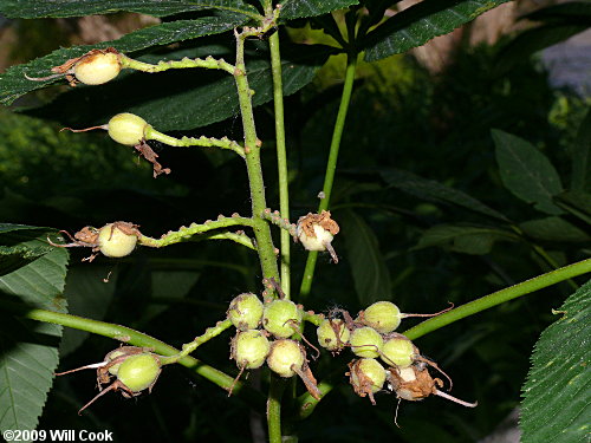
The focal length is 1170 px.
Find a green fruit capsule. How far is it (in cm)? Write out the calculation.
Position in the image: (382, 317)
Edge pixels: (359, 316), (401, 318)
Apparent size = √((401 - 359)² + (318 - 316)²) = 42 px
Actual size ≈ 1.3 cm
Depth = focal length · actual size / apparent size = 1170 · 1.3 / 42 = 36.2 cm
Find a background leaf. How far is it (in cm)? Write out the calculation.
Position in the image: (436, 191)
Edge pixels: (381, 173), (506, 217)
Apparent size = √((506 - 381)² + (217 - 173)²) = 133 px
Actual size ≈ 6.6 cm
Depth = focal length · actual size / apparent size = 1170 · 6.6 / 133 = 58.1 cm
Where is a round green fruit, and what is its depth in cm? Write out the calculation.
Position in the image: (138, 371)
Edge pixels: (119, 380), (158, 362)
Apparent size = √((158 - 119)² + (380 - 362)²) = 43 px
Actual size ≈ 1.3 cm
Depth = focal length · actual size / apparent size = 1170 · 1.3 / 43 = 35.4 cm
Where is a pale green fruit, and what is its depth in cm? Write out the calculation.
Position in the image: (97, 69)
Edge pixels: (75, 75), (119, 63)
Apparent size = √((119 - 75)² + (75 - 63)²) = 46 px
Actual size ≈ 1.4 cm
Depth = focal length · actual size / apparent size = 1170 · 1.4 / 46 = 35.6 cm
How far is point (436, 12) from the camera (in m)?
0.447
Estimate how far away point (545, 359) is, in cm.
35.0
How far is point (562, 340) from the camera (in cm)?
35.4
